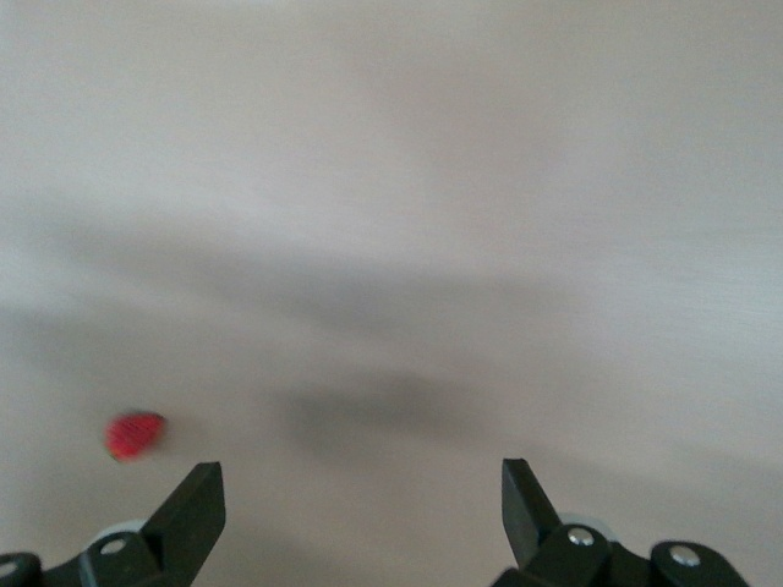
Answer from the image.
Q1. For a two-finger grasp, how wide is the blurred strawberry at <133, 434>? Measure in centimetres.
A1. 4.3 centimetres

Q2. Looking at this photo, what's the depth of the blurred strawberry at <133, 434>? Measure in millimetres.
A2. 337 millimetres

